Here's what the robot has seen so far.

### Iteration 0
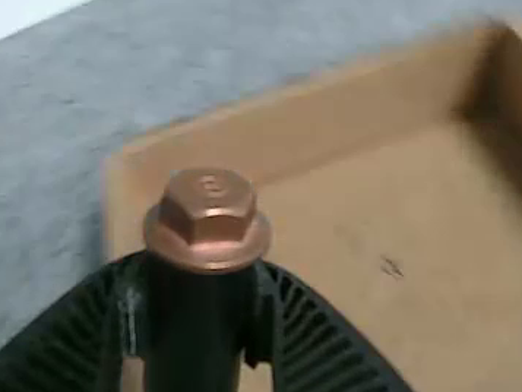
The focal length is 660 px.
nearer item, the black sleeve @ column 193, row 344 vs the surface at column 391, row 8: The black sleeve @ column 193, row 344.

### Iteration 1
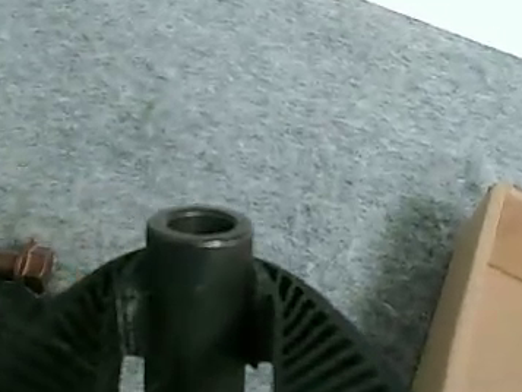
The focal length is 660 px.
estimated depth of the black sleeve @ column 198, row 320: 0.11 m.

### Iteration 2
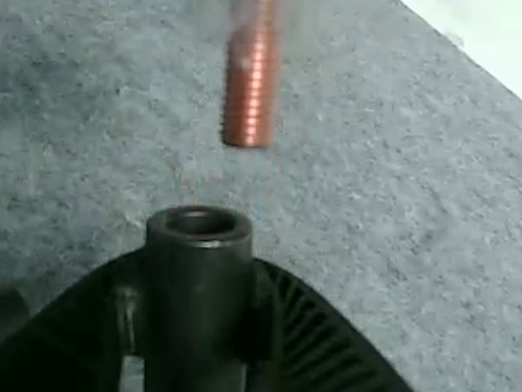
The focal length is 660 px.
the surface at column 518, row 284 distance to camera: 0.33 m.

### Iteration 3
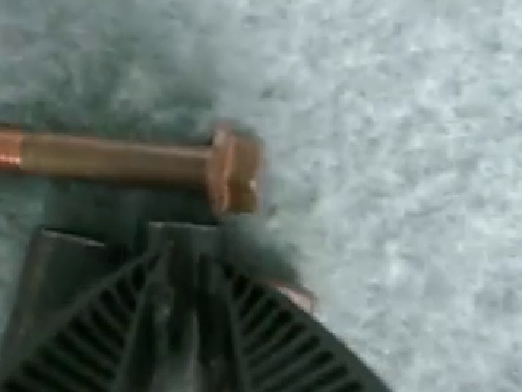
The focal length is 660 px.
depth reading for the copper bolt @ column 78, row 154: 0.12 m.
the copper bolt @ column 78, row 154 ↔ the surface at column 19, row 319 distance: 0.03 m.
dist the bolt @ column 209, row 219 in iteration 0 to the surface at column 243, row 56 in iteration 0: 0.25 m.

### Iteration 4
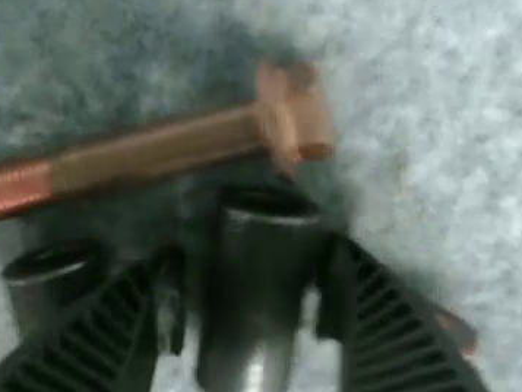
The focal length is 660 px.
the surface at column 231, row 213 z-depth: 0.12 m.
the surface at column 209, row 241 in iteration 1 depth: 0.10 m.
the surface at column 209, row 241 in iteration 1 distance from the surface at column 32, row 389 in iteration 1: 0.03 m.
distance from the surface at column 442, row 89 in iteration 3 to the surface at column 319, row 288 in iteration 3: 0.05 m.
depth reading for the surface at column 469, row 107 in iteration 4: 0.13 m.
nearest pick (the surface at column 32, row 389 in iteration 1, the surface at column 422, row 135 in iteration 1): The surface at column 32, row 389 in iteration 1.
